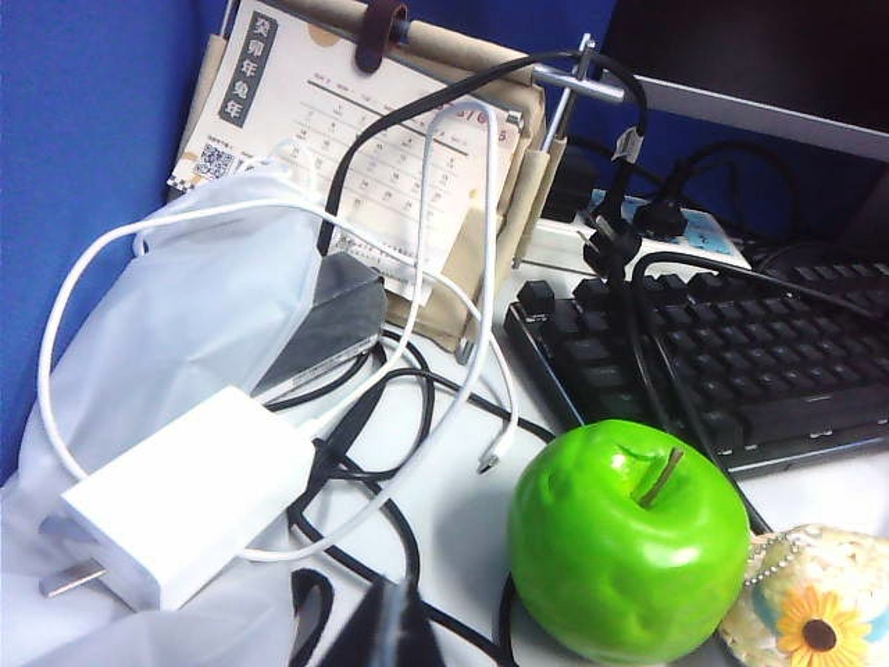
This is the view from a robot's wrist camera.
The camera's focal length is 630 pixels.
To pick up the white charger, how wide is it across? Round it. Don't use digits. two inches
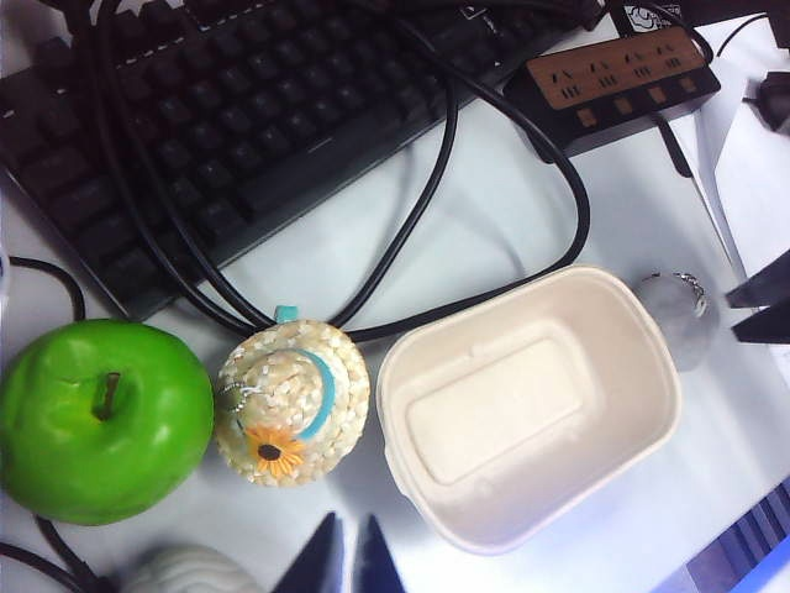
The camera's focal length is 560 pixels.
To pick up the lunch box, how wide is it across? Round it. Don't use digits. four inches
